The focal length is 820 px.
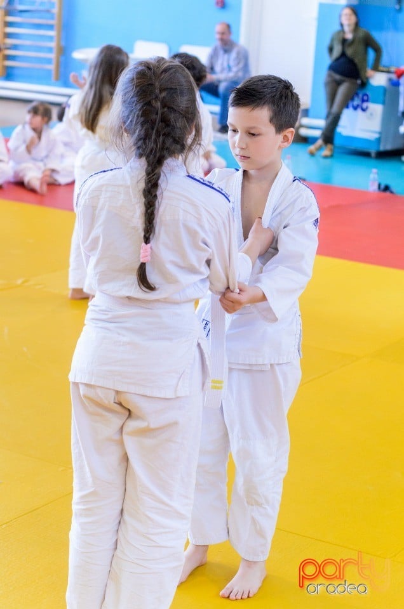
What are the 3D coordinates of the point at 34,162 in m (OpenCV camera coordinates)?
(-1.66, -1.42, 8.12)

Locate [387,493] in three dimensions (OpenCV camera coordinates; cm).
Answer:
(64, 65, 281)

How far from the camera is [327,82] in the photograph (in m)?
10.8

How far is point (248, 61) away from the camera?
11.6m

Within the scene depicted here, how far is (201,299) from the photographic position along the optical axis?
2.36 metres

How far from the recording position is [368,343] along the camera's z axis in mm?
4340

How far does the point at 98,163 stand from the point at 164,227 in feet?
10.0

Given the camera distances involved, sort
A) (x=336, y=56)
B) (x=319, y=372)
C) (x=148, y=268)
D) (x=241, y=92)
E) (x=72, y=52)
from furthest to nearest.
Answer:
(x=72, y=52), (x=336, y=56), (x=319, y=372), (x=241, y=92), (x=148, y=268)

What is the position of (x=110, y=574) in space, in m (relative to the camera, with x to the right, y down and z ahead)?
(-0.21, 0.61, 1.83)

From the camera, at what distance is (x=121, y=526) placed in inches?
71.4

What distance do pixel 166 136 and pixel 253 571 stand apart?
1228 mm

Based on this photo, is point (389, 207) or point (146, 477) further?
point (389, 207)

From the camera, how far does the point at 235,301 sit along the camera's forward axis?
6.10 feet

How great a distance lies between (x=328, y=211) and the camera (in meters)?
7.52

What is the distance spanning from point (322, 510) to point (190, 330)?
117 centimetres

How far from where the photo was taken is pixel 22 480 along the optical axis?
2.75 m

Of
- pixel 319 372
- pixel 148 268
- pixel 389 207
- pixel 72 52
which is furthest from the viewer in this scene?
pixel 72 52

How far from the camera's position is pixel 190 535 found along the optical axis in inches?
89.4

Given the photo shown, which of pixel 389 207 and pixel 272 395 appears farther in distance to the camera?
pixel 389 207

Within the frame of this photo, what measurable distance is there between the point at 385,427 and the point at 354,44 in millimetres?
8332

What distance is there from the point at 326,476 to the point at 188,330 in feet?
4.50

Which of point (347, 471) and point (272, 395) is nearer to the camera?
point (272, 395)

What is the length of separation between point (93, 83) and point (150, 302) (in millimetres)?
2885
